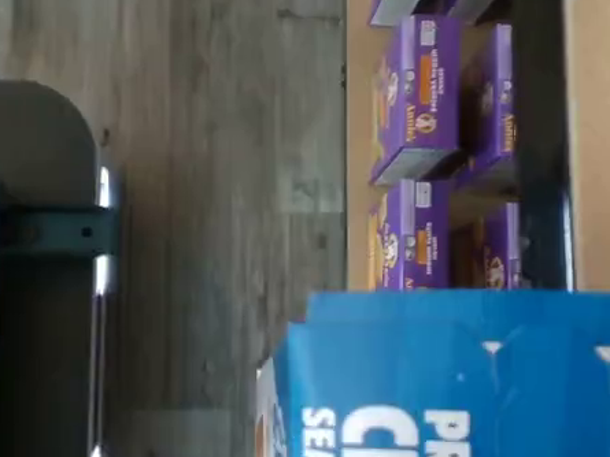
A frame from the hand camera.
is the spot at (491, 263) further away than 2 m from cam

no

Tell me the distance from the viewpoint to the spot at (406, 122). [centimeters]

It's 81.4 cm away.

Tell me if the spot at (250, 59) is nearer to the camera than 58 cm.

no

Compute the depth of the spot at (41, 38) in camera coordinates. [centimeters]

107.0 cm.

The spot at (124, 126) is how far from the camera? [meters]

About 1.063 m from the camera.

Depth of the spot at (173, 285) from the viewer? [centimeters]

103.9 cm or so.

